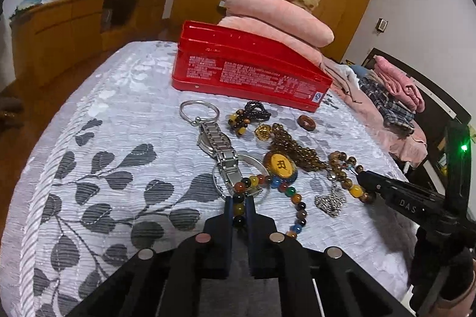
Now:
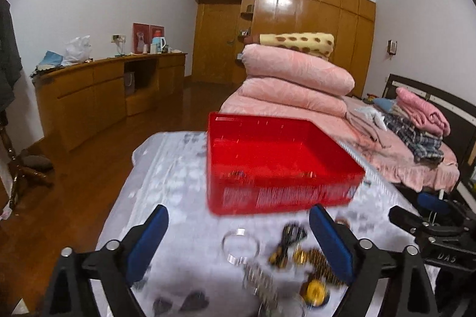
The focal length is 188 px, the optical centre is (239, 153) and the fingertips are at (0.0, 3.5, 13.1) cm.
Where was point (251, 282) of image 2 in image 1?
[207, 140]
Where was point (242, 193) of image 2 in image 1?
[207, 63]
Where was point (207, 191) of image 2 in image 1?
[172, 72]
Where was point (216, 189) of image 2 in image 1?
[181, 63]
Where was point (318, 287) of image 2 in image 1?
[284, 160]
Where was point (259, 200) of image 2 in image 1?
[223, 73]
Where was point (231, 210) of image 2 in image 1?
[194, 85]
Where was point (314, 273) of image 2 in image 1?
[279, 146]
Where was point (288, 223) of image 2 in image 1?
[251, 101]
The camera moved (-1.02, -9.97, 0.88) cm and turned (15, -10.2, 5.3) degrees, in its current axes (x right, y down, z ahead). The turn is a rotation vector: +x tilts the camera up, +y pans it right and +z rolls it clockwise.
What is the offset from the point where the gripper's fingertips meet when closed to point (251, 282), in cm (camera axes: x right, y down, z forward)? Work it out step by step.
In image 1: (207, 140)
Lens distortion: too large to triangulate
Depth ≈ 16.2 cm
Right of the camera ≈ 1.3 cm
Down from the camera ≈ 13.5 cm
From the fingertips = (right, down, depth) - fingertips = (1.3, 13.5, 16.2) - (0.0, 3.5, 13.1) = (1.3, 10.0, 3.1) cm
Between the fingers? no
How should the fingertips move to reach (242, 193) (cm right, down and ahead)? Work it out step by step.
In image 1: (207, 63)
Lens distortion: too large to triangulate
Depth ≈ 22.3 cm
Right of the camera = (x - centre x) * depth / focal length = (242 - 239) * 22.3 / 188 = 0.4 cm
Down from the camera = (y - centre y) * depth / focal length = (193 - 153) * 22.3 / 188 = 4.7 cm
From the fingertips = (right, down, depth) - fingertips = (0.4, 4.7, 22.3) - (0.0, 3.5, 13.1) = (0.4, 1.2, 9.2) cm
Between the fingers? no
